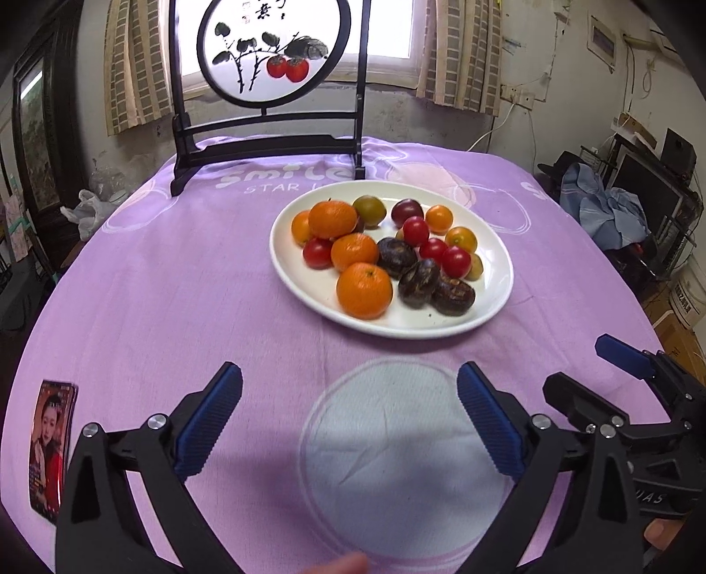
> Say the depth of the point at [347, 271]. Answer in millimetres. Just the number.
213
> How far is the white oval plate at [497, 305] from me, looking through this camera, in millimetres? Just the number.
208
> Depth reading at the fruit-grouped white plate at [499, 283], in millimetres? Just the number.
246
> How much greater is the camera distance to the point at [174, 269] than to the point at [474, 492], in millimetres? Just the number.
130
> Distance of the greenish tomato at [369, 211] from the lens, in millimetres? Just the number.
303
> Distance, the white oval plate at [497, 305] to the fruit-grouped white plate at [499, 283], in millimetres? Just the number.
51
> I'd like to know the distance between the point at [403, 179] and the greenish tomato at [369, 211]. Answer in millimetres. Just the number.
176
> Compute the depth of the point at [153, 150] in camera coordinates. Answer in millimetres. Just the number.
884
